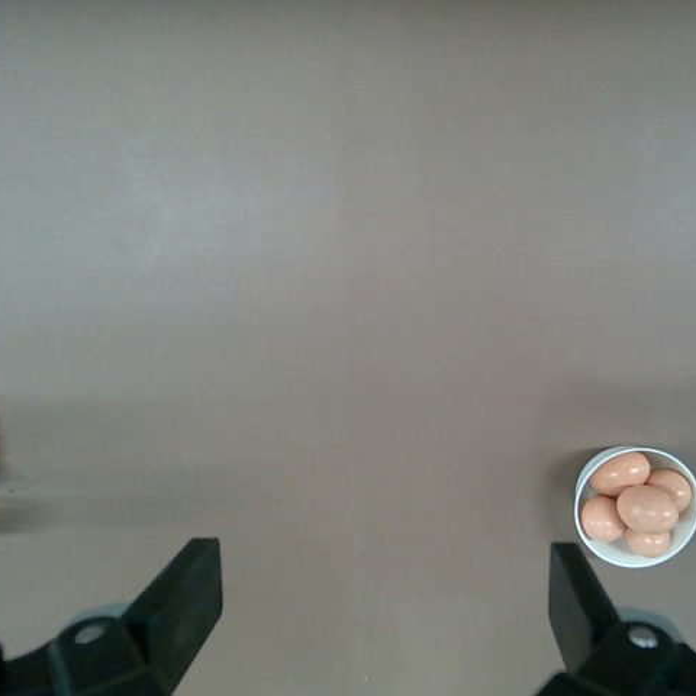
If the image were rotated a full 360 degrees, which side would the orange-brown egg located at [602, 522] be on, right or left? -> Right
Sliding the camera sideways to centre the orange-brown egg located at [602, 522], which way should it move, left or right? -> Right
